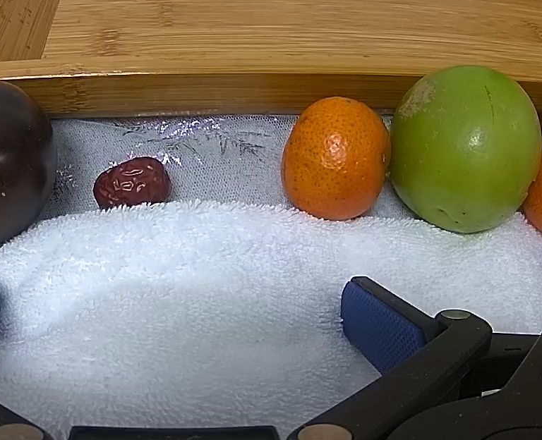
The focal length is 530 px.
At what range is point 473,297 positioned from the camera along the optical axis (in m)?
0.17

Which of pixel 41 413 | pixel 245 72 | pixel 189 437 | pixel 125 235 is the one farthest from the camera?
pixel 245 72

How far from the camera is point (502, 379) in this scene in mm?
94

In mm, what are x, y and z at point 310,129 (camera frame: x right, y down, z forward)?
(13, -29, 169)

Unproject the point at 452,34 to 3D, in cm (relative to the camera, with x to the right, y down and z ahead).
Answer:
(9.6, -9.1, 24.8)

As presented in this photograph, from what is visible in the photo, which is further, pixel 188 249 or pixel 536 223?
pixel 536 223

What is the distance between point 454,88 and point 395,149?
0.098 ft

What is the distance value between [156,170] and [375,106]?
0.09m

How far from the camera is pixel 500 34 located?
256mm

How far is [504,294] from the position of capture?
16.7cm

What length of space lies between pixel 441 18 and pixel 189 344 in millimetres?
213

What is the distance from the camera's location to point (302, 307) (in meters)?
0.15

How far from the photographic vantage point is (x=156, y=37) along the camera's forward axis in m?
0.22

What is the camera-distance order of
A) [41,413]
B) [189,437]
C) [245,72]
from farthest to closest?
[245,72]
[41,413]
[189,437]

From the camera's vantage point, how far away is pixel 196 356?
0.458ft

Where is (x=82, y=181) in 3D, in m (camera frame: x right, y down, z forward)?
(-0.067, -0.013, 0.180)

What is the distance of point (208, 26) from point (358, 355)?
6.23 inches

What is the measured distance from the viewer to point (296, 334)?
0.15 metres

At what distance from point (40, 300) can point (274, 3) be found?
181 millimetres

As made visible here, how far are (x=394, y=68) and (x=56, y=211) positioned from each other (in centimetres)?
13.6

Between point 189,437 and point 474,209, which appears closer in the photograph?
point 189,437

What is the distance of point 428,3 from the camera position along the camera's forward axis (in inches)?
10.38

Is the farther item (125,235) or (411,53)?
(411,53)
